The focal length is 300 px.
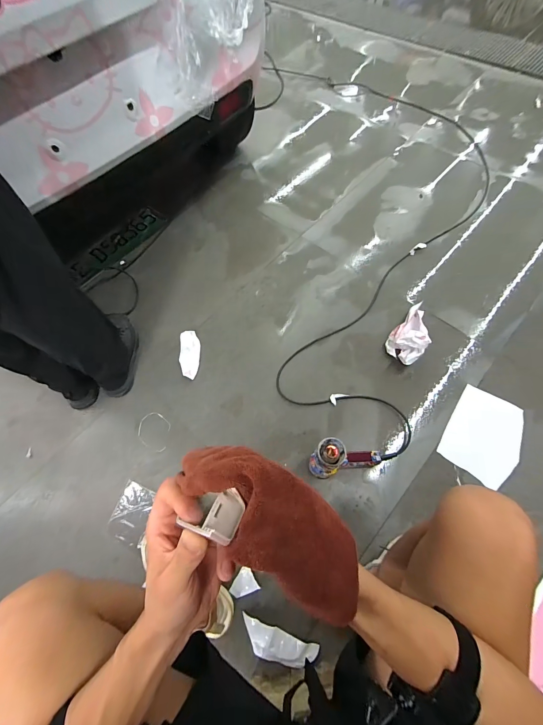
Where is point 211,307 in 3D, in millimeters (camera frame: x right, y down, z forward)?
(-207, -189, 1047)

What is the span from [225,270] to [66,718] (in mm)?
1077

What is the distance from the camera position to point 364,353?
0.958 metres

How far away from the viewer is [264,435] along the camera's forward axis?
0.880m

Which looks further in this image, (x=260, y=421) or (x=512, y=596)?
(x=260, y=421)

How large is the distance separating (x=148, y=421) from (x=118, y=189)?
2.929 feet

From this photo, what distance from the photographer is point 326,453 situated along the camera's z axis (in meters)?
0.622

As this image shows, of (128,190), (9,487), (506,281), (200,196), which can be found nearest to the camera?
(9,487)

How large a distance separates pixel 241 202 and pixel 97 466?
112.1 cm

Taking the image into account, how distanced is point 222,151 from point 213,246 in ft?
1.472

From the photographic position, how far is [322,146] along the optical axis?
1.374 m

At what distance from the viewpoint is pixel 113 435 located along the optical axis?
894 millimetres

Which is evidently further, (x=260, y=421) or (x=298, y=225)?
(x=298, y=225)

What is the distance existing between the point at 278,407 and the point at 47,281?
2.064 feet

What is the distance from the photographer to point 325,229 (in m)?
1.170

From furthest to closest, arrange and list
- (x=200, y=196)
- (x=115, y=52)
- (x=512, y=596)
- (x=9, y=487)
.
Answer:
(x=200, y=196)
(x=9, y=487)
(x=115, y=52)
(x=512, y=596)

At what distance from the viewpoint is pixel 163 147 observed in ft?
3.815

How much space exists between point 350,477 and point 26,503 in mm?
888

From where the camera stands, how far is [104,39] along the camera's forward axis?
2.290 feet

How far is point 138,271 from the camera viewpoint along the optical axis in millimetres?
1133

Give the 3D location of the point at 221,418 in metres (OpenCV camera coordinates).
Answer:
(-0.150, 0.167, 0.911)

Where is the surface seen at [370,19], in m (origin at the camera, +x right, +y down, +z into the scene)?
(0.599, -2.075, 1.837)

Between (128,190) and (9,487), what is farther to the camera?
(128,190)
